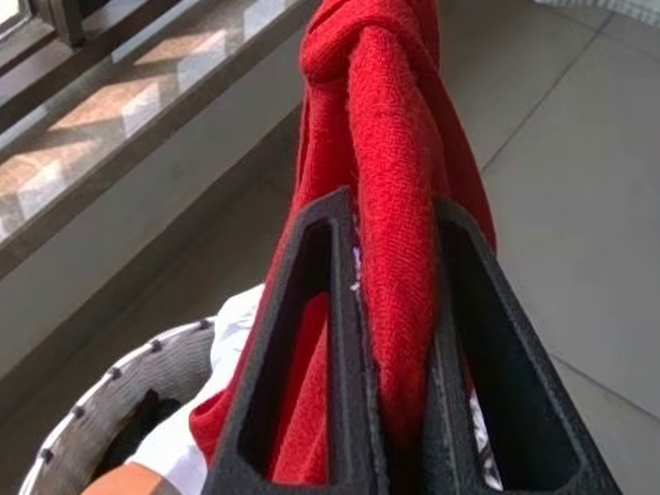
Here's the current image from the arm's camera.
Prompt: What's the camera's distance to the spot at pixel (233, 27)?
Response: 110 cm

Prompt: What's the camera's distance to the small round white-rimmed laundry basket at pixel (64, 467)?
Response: 69 cm

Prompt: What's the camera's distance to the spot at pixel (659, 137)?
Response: 143 cm

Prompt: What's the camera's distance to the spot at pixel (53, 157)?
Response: 93 cm

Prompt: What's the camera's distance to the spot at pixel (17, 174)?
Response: 92 cm

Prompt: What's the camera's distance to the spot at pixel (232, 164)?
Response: 121 cm

